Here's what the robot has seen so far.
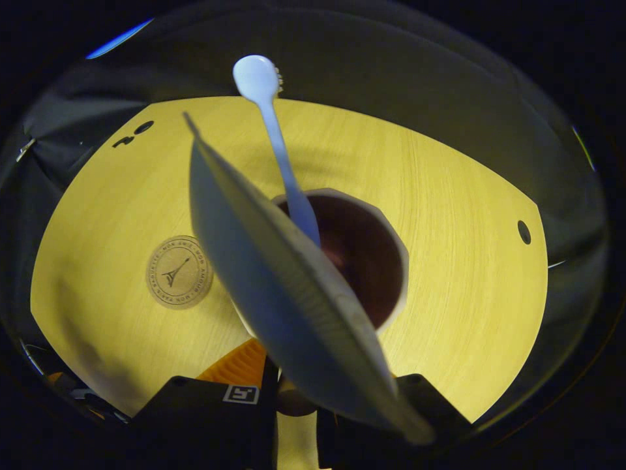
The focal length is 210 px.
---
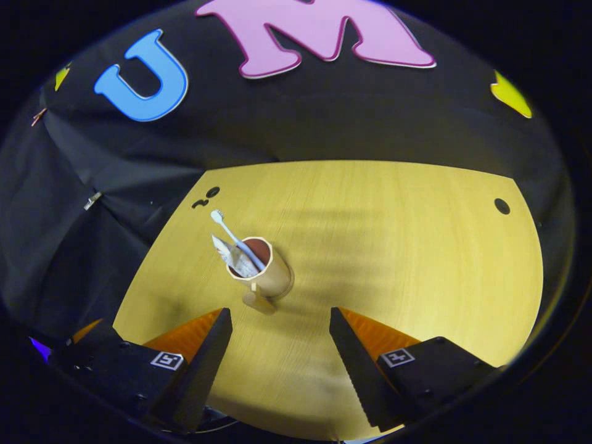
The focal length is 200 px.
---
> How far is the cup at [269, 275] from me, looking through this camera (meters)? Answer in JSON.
{"value_m": 0.271}
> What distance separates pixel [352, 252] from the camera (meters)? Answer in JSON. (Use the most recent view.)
{"value_m": 0.359}
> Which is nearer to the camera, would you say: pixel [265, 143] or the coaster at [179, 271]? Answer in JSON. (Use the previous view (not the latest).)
{"value": "coaster at [179, 271]"}
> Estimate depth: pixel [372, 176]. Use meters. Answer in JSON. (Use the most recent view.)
{"value_m": 0.470}
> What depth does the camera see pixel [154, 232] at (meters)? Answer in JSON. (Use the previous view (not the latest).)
{"value_m": 0.212}
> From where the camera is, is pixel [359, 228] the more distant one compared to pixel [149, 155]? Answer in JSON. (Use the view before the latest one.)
{"value": false}
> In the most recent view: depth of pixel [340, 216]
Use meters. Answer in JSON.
{"value_m": 0.422}
